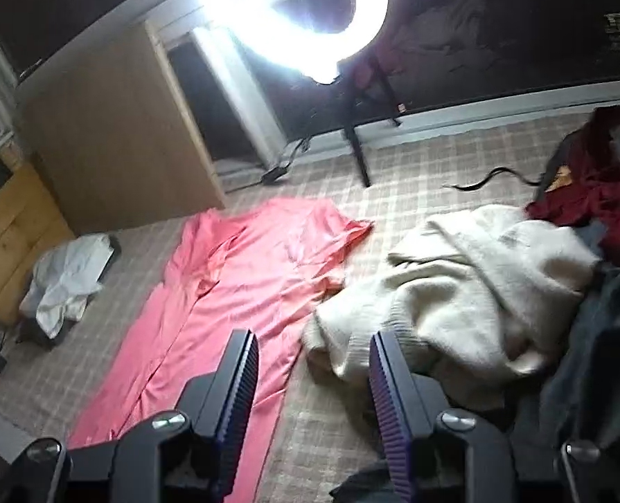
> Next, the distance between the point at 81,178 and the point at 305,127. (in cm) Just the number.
58.6
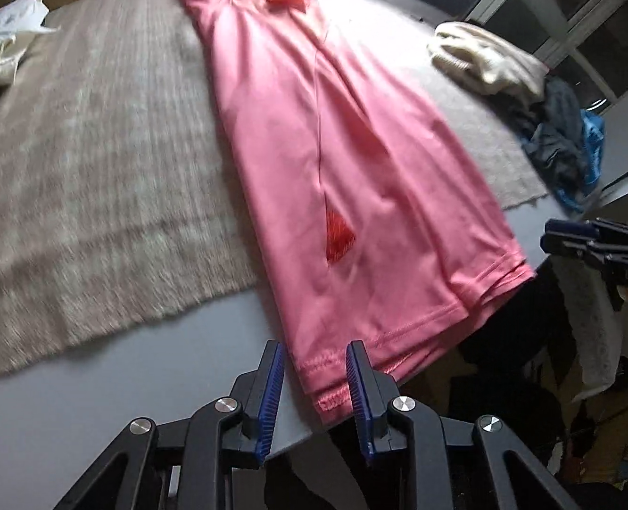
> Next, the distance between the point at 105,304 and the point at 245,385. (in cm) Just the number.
9.2
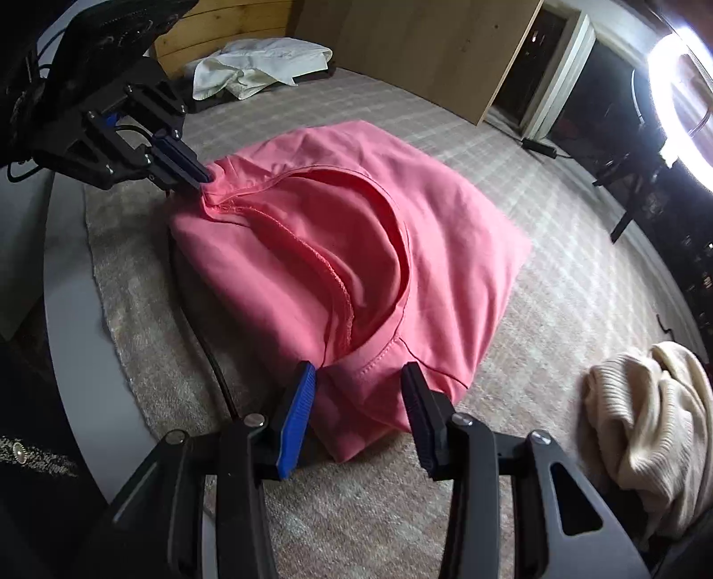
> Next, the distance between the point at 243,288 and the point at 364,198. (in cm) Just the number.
8.3
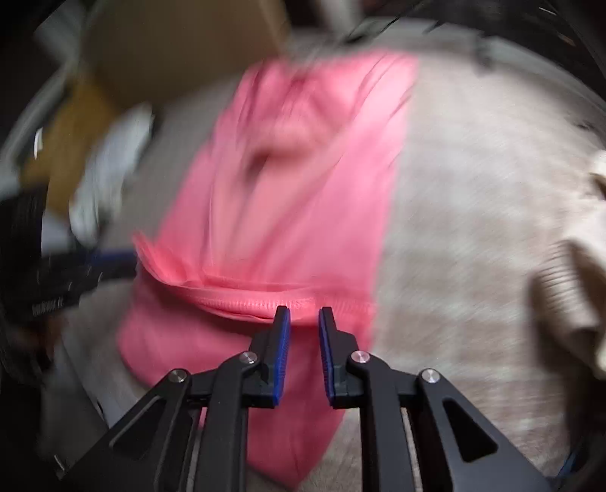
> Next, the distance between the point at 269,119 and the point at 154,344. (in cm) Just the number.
26.2
